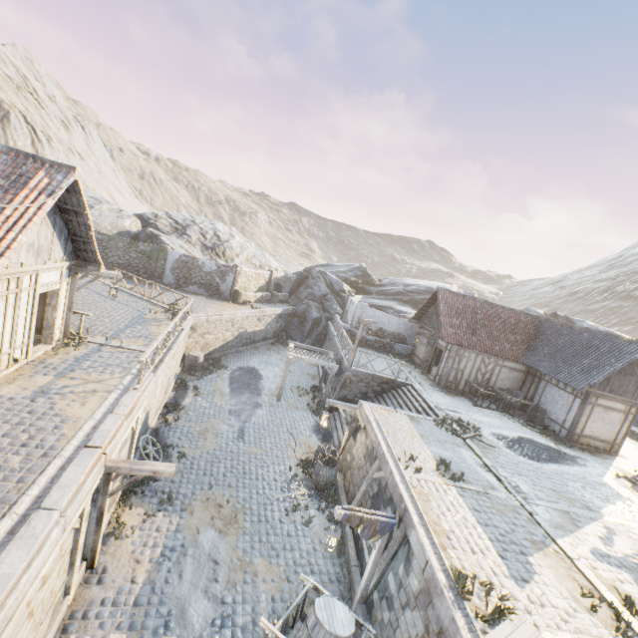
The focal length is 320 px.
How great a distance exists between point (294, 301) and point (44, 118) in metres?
54.0

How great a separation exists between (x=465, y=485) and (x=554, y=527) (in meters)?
2.51

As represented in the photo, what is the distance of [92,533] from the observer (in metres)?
7.67

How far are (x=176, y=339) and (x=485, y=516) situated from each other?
46.1ft

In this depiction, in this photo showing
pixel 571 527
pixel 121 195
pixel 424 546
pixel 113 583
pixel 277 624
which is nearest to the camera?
pixel 277 624

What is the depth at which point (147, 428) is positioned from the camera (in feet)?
41.7

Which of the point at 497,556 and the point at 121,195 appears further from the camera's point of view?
the point at 121,195

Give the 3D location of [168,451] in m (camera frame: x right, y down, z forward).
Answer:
(-5.79, 5.10, 12.31)

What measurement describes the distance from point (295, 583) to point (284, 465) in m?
5.05

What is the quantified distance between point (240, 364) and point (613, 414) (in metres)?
22.1

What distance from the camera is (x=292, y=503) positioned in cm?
1179

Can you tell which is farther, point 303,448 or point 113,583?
point 303,448

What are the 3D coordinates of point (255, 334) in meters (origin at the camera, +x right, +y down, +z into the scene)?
(-5.52, 1.35, 27.83)

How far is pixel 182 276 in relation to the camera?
2711 centimetres

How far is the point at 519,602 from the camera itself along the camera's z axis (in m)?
6.50

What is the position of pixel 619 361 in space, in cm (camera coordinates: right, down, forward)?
(1477, 208, 1568)

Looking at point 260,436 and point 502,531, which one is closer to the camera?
point 502,531

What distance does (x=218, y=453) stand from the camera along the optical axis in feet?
43.9

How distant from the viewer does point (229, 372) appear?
70.8 ft

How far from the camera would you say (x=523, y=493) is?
34.8 feet

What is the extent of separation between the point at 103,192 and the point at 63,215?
57.0 metres

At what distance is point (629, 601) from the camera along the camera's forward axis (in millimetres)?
7117

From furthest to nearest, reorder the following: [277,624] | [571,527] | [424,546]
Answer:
[571,527]
[424,546]
[277,624]
